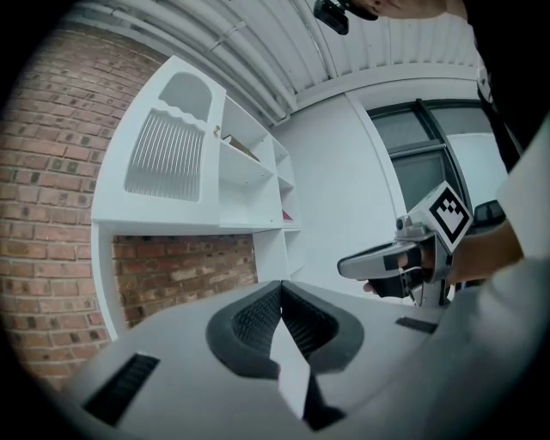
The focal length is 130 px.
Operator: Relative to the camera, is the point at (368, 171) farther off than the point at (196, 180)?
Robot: Yes.
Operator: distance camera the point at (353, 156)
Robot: Approx. 40.6 in.
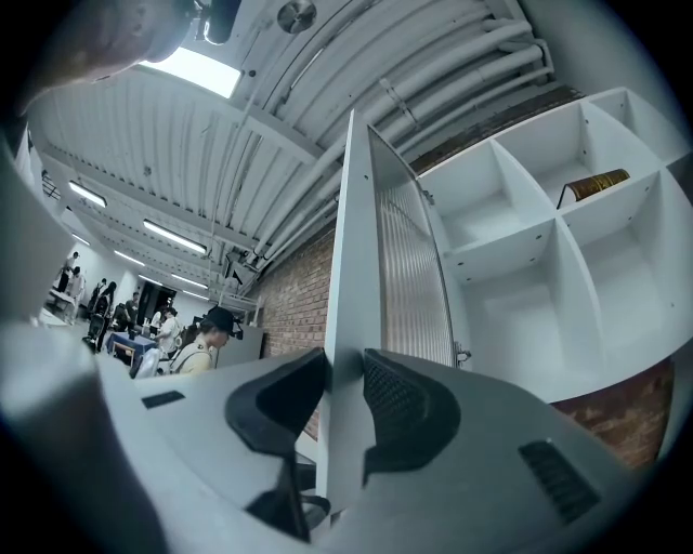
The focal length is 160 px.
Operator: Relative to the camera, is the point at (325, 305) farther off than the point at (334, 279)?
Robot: Yes.
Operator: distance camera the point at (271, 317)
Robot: Approx. 77.6 in.
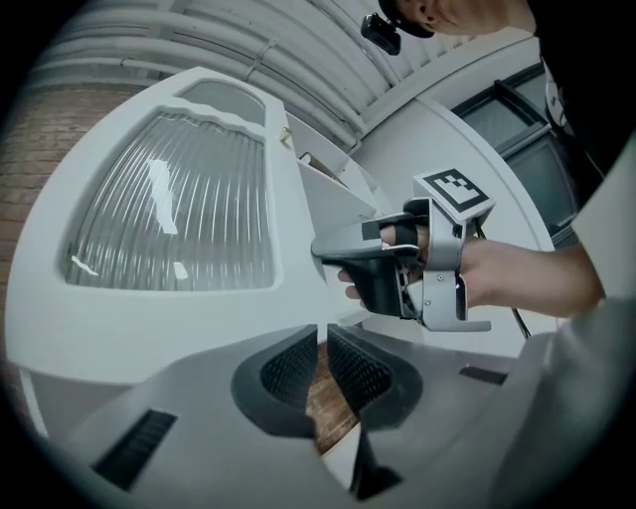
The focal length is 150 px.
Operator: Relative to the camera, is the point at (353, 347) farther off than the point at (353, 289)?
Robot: No.
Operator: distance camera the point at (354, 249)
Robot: Approx. 5.2 in.
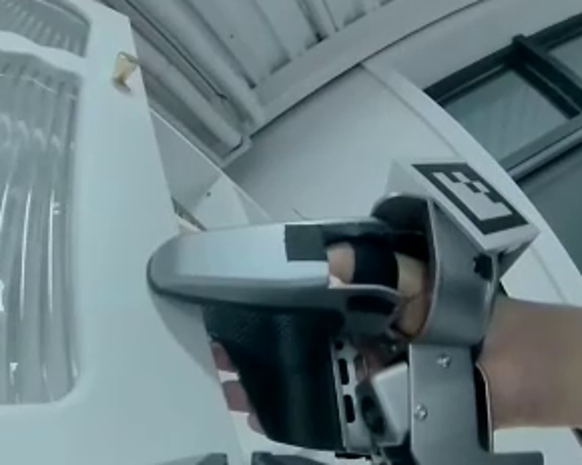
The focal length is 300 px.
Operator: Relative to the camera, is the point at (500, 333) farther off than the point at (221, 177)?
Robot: No.
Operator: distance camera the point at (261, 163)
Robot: Approx. 62.8 in.
